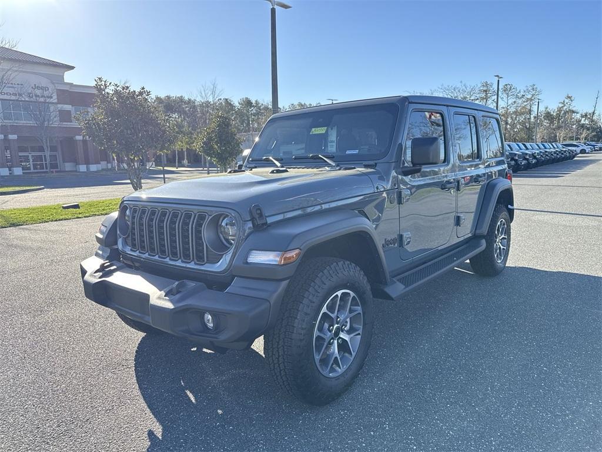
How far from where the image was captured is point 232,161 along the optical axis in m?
15.7

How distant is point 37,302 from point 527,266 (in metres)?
6.13

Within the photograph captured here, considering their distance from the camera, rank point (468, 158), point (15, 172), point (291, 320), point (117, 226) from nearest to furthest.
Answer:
point (291, 320), point (117, 226), point (468, 158), point (15, 172)

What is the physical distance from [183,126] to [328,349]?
48.4 metres

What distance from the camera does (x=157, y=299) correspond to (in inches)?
94.8

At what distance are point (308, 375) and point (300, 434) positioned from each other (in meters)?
0.34

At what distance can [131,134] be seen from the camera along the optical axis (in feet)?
40.5

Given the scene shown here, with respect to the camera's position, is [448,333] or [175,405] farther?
[448,333]

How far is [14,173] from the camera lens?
3922cm

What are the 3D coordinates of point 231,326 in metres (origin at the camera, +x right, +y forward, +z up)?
(-0.38, 2.23, -0.54)

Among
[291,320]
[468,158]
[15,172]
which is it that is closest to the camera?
[291,320]

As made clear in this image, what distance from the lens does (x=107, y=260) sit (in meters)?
3.17

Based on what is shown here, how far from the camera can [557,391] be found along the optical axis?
2.82 meters

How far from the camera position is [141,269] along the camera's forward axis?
3.04 m

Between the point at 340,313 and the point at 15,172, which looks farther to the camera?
the point at 15,172

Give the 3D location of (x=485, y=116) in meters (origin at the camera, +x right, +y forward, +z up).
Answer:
(2.22, 4.97, 1.31)

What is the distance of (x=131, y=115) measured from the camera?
12211 millimetres

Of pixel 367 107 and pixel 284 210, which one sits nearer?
pixel 284 210

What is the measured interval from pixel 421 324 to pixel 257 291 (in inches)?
85.7

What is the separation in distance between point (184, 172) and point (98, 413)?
132ft

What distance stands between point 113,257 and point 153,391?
106 centimetres

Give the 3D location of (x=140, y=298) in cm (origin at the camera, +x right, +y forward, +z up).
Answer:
(-100, 258, -45)

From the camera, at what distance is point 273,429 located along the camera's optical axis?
2.48 metres
